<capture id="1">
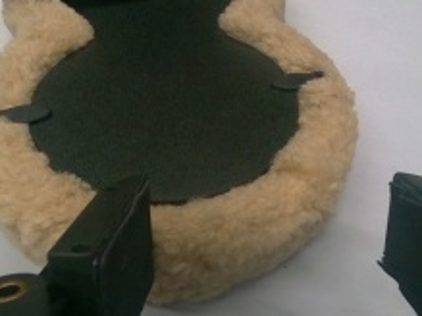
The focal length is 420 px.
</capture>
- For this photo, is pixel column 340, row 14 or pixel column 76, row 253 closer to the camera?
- Pixel column 76, row 253
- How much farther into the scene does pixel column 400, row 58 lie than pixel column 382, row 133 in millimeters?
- Approx. 36 mm
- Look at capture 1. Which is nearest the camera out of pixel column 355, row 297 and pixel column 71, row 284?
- Pixel column 71, row 284
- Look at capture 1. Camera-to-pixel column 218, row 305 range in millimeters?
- Approx. 140 mm
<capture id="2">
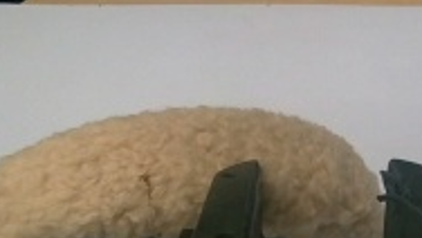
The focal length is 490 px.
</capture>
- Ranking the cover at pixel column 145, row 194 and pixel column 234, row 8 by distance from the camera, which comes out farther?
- Pixel column 234, row 8
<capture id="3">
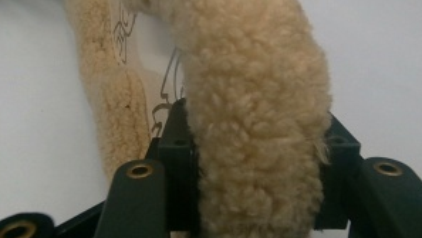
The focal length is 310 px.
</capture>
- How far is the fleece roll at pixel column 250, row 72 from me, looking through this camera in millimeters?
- Approx. 72 mm
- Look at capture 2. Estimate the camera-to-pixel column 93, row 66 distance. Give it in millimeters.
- Approx. 435 mm
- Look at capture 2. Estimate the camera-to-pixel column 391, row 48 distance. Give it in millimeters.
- Approx. 323 mm
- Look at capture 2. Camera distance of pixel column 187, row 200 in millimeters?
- Approx. 102 mm
